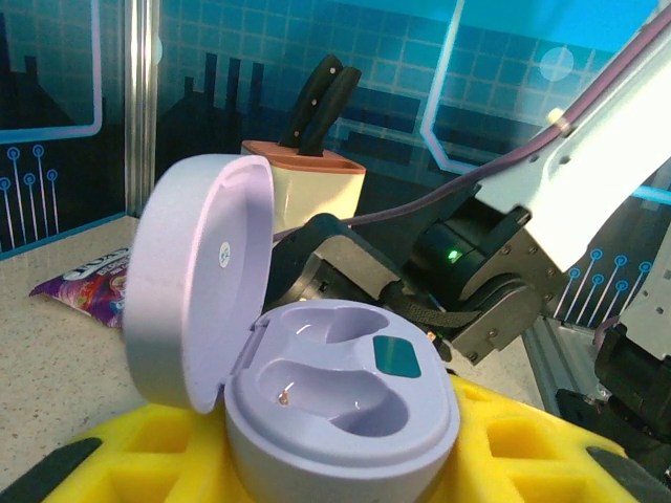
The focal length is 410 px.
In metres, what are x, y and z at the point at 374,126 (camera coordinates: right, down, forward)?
(0.063, -0.200, 0.656)

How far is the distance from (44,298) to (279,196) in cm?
30.4

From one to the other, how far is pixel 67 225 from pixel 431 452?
0.764 metres

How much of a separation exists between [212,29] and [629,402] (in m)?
0.747

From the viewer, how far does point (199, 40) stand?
2.224ft

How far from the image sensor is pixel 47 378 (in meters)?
0.370

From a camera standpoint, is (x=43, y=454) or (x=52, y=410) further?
(x=52, y=410)

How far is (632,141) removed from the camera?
8.74 inches

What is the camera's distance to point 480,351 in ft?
0.755

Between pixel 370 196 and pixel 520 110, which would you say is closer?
pixel 520 110

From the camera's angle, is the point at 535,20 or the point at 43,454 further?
the point at 535,20

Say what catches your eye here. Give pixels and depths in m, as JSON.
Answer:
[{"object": "lilac charging case", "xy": [341, 403], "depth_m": 0.067}]

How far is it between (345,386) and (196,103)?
75.0 centimetres

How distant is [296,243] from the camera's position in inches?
8.94

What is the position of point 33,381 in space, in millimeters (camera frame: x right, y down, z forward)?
(-272, 118, 364)

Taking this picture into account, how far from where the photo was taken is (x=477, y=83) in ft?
1.971

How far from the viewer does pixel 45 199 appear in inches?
24.17

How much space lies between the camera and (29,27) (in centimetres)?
52.8
